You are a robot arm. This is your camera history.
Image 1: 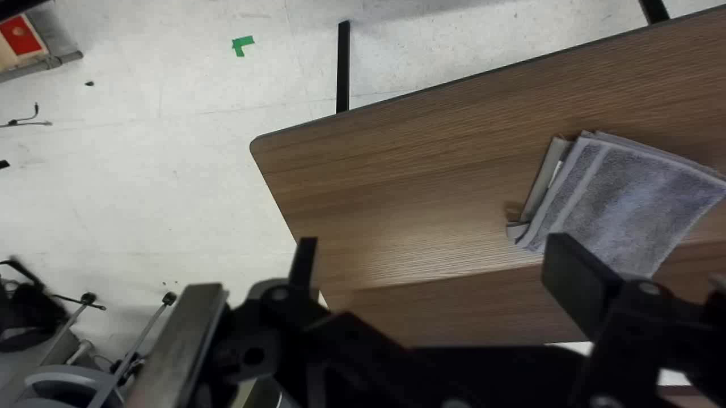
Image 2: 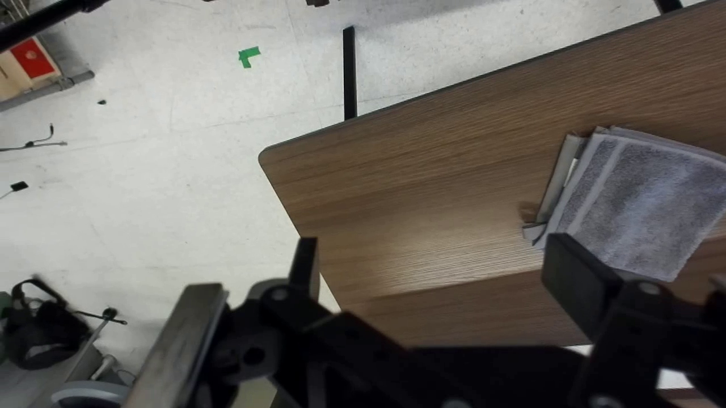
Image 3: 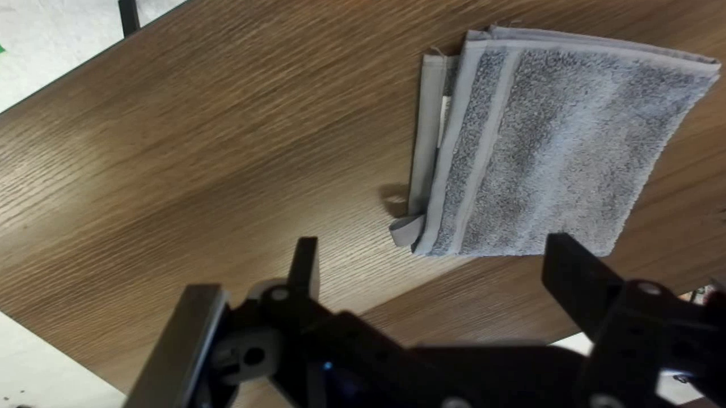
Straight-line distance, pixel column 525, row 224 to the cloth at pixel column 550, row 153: 6.5 cm.
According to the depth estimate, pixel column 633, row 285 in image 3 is 11.8 cm from the camera.
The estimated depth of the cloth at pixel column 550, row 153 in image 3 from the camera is 30.5 cm.
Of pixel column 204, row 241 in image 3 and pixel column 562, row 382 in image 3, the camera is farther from pixel column 204, row 241 in image 3.
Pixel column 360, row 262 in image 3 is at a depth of 38.5 cm.
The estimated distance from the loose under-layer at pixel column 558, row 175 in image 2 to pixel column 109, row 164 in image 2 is 180.6 cm.
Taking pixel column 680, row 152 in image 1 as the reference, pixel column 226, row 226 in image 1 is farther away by 130.8 cm.
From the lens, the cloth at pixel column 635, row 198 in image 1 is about 50.0 cm away.
